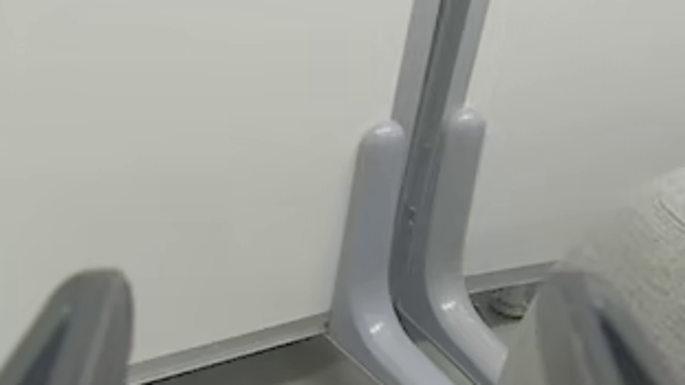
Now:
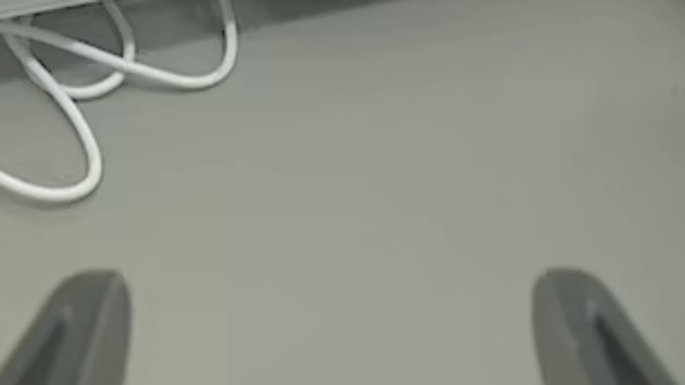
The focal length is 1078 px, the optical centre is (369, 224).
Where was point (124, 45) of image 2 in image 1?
out of view
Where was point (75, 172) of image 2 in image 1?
out of view
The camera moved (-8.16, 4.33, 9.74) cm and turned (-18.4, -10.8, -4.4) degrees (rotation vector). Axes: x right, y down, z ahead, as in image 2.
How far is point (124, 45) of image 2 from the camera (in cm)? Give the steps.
Match in image 1: out of view, so can't triangulate
Depth ≈ 64.5 cm
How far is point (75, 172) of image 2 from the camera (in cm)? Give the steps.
Match in image 1: out of view, so can't triangulate
Depth ≈ 58.5 cm
